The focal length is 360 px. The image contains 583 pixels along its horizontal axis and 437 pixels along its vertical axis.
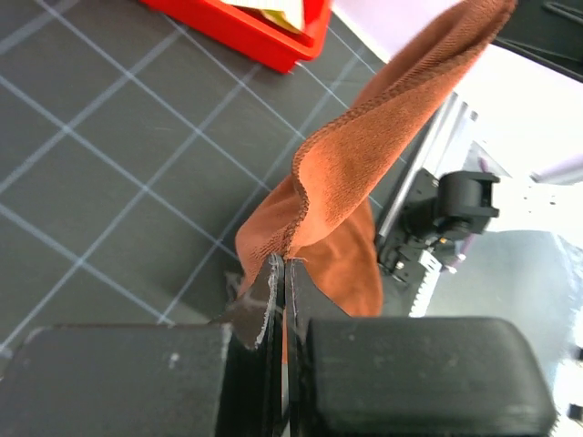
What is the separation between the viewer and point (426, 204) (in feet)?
1.776

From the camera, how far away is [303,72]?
1.868 ft

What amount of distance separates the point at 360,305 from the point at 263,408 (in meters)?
0.463

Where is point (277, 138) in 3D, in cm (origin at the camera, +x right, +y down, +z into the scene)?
(-2.2, -12.0, 52.4)

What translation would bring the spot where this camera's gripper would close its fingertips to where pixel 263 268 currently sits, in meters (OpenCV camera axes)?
(-0.007, -0.001, -0.023)

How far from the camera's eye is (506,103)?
2.263 feet

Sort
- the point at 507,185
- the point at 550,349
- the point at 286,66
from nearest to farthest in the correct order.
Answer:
the point at 507,185, the point at 286,66, the point at 550,349

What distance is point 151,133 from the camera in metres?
0.448

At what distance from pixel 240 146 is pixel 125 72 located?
0.561 feet

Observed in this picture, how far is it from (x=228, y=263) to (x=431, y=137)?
1.485 feet

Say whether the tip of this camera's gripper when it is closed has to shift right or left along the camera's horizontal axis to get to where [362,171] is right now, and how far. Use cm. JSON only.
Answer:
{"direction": "right", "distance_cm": 4.0}

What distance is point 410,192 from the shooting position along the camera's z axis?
60.1cm

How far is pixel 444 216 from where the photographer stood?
1.550ft

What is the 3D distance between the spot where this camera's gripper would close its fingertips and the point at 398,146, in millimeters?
91

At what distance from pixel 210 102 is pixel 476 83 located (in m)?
0.520

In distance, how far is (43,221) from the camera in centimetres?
37.9

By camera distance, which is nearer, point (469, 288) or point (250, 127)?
point (250, 127)

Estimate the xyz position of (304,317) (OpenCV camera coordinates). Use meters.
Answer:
(0.003, 0.023, 0.083)

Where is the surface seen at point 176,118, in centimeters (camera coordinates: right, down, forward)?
(-15.2, -13.3, 46.5)

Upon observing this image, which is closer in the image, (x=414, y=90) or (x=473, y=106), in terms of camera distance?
(x=414, y=90)

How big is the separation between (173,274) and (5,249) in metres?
0.167

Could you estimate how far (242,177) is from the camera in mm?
489

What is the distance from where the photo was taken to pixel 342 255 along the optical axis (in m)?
0.513

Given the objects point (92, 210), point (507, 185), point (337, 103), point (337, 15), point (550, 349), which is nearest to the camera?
point (92, 210)

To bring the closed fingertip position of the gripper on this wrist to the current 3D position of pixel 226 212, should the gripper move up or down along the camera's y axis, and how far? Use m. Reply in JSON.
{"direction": "up", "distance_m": 0.029}

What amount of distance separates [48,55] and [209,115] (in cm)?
19.3

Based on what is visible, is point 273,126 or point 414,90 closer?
point 414,90
